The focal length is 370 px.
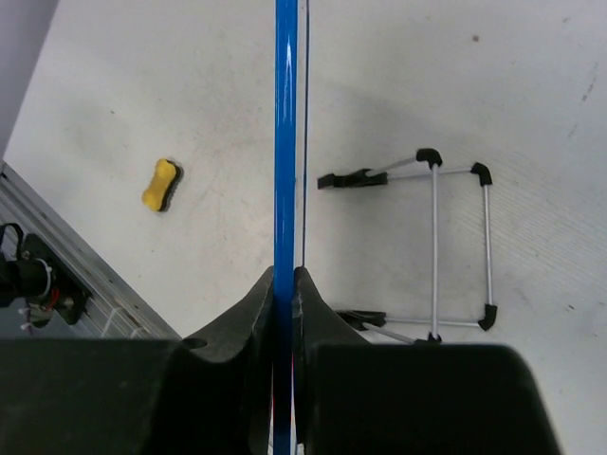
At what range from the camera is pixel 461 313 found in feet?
1.179

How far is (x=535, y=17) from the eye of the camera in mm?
341

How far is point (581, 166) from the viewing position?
322mm

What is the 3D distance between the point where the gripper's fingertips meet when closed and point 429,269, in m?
0.262

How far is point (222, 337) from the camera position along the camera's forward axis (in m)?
0.076

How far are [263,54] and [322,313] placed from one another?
455mm

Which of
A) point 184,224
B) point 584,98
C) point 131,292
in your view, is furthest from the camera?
point 131,292

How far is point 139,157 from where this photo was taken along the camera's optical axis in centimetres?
56.1

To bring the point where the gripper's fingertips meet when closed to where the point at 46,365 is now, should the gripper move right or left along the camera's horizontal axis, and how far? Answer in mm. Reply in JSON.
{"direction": "left", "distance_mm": 17}

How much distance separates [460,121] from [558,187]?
0.351 ft

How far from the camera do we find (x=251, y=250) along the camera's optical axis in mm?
468

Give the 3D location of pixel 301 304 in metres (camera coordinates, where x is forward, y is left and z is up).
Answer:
(0.100, 0.001, -0.019)

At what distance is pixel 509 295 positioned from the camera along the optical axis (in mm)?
342

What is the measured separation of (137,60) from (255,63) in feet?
0.731

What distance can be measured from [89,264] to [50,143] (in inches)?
9.67

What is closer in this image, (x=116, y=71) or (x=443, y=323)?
(x=443, y=323)

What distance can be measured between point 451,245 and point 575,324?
122 mm

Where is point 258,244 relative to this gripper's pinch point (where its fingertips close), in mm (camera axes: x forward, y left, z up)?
(314, 50, 3)

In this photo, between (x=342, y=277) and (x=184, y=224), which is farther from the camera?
(x=184, y=224)

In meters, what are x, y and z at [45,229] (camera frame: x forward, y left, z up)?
(0.664, 0.466, 0.006)

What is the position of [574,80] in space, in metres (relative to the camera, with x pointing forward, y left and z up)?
(0.326, -0.240, 0.136)

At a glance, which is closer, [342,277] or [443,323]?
[443,323]

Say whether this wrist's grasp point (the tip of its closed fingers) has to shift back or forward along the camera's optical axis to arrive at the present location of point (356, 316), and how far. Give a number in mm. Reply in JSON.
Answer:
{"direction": "forward", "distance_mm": 235}

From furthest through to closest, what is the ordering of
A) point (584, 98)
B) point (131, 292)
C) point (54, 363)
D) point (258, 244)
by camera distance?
1. point (131, 292)
2. point (258, 244)
3. point (584, 98)
4. point (54, 363)

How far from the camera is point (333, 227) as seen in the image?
42.1 cm

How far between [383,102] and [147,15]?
41.4cm

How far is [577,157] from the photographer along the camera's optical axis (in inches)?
12.72
